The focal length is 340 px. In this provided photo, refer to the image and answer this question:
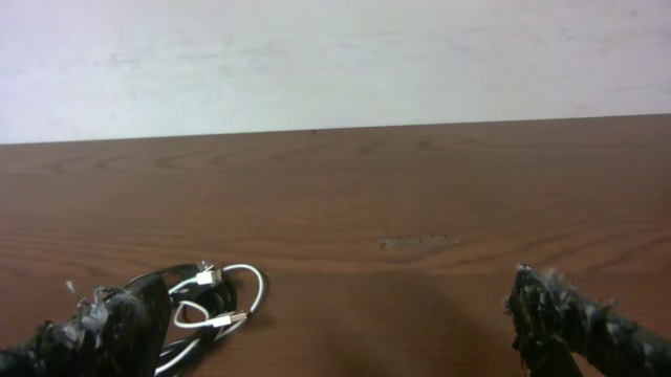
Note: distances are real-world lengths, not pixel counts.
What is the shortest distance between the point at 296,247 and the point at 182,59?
0.402m

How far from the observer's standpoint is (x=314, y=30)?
0.517 metres

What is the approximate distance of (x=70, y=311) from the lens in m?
0.303

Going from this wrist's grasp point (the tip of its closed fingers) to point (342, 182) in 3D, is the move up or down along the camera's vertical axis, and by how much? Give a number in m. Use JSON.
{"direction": "up", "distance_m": 0.041}

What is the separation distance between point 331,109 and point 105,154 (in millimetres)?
402

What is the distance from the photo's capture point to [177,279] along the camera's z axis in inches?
12.43

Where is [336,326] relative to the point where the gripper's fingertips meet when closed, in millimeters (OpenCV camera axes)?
(3, 77, 177)

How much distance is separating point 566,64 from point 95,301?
67.4 centimetres

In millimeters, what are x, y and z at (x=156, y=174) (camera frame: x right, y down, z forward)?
(-264, -19, 509)

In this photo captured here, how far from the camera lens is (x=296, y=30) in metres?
0.519

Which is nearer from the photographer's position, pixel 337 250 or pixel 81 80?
pixel 337 250

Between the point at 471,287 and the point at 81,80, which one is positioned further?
the point at 81,80

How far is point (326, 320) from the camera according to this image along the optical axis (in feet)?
0.905

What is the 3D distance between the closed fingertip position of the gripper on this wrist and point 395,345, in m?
0.186

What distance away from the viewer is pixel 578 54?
50.3 centimetres

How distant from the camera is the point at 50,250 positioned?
37.8 cm

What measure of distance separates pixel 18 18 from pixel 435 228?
723mm

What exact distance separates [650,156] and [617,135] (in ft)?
0.208

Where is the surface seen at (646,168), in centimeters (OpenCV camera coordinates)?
(39.3, -2.4, 42.1)

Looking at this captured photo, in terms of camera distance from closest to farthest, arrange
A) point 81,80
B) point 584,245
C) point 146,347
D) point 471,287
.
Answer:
point 146,347 → point 471,287 → point 584,245 → point 81,80

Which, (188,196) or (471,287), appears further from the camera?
(188,196)

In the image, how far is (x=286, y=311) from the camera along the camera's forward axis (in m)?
0.287

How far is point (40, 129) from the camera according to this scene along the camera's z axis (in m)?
0.658

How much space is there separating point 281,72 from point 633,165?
508 mm

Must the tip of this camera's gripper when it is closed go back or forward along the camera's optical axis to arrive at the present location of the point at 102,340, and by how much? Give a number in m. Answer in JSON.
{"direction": "back", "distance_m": 0.027}

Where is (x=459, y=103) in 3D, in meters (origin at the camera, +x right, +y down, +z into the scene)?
(0.208, -0.138, 0.556)

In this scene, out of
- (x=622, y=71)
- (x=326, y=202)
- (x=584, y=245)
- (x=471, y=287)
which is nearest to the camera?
(x=471, y=287)
